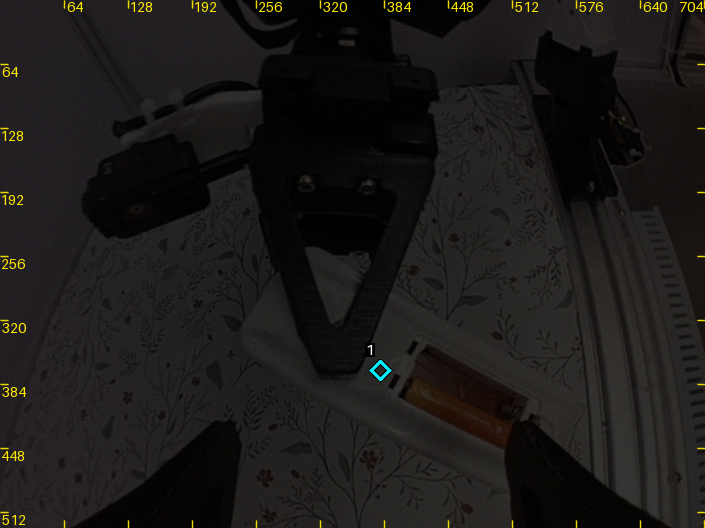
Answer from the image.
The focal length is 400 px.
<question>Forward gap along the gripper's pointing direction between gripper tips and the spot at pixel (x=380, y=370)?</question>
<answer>That'd be 38 mm.</answer>
